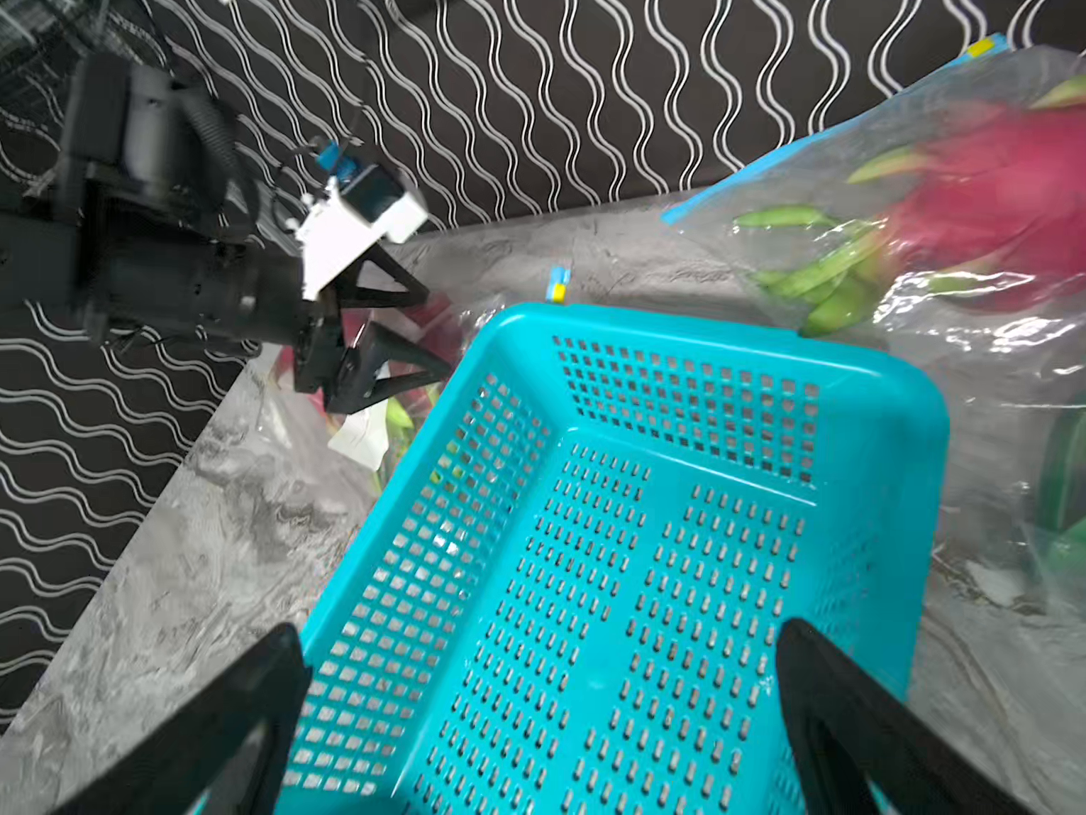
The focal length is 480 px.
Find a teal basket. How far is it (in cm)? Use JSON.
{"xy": [660, 482], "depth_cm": 34.6}
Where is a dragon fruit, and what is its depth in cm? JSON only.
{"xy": [1062, 189], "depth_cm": 24.4}
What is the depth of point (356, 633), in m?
0.291
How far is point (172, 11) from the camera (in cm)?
55.8
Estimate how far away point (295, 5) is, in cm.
50.7
